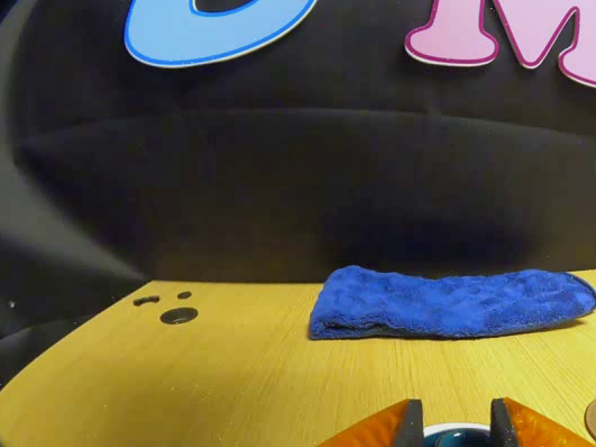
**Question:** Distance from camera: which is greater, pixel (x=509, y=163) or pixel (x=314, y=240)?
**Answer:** Pixel (x=314, y=240)

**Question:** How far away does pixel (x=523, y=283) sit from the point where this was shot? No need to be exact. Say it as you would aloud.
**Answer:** Forty centimetres

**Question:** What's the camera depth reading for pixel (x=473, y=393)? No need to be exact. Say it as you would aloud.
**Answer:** Twenty-four centimetres

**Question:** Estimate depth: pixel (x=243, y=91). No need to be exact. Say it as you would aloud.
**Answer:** Forty-four centimetres

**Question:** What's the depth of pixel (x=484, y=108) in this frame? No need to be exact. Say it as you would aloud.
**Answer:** Forty centimetres

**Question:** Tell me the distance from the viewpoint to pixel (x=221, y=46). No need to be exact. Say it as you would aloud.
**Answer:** Forty centimetres

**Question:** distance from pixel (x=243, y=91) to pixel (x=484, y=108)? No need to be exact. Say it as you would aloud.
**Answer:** Thirty-one centimetres

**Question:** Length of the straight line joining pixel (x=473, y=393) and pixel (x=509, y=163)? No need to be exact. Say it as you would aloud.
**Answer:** Thirty-four centimetres

